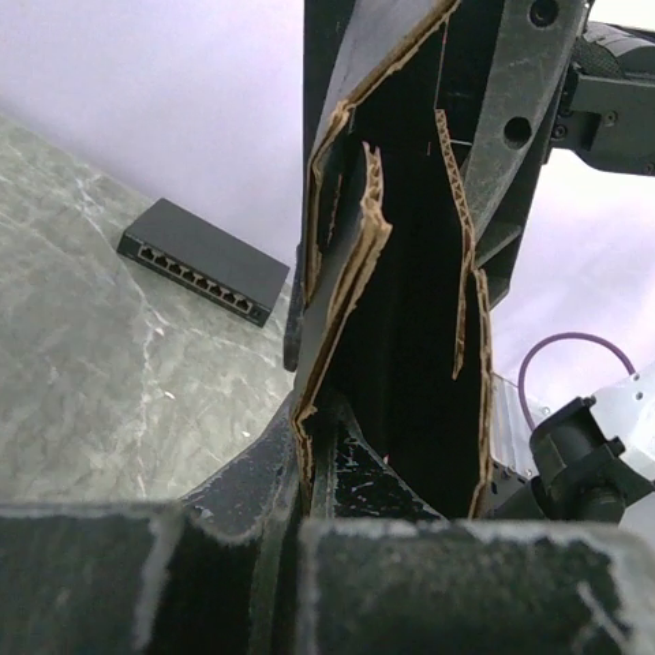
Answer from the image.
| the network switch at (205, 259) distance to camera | 0.587 metres |
